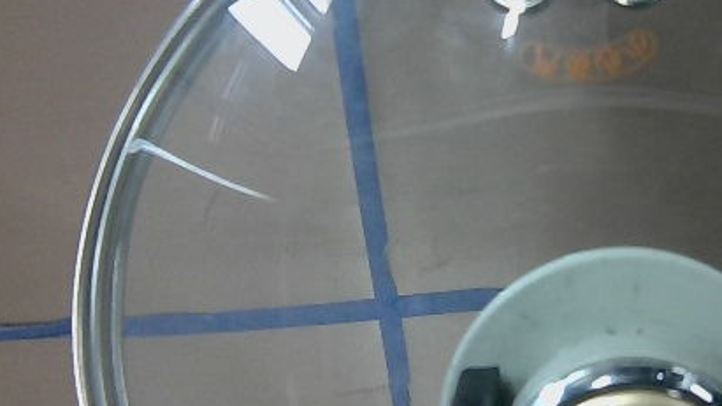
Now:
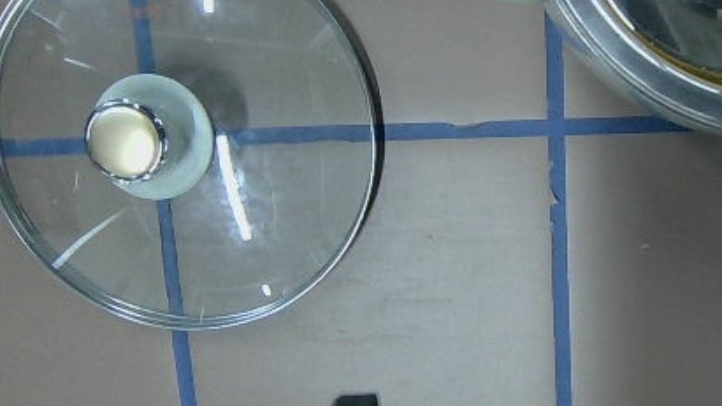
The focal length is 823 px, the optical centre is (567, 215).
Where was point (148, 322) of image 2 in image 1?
out of view
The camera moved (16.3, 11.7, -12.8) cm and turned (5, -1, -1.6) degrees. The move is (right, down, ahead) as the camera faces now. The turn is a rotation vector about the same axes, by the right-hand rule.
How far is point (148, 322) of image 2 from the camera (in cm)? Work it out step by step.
Same point in image 1: out of view, so can't triangulate
Depth ≈ 51.1 cm
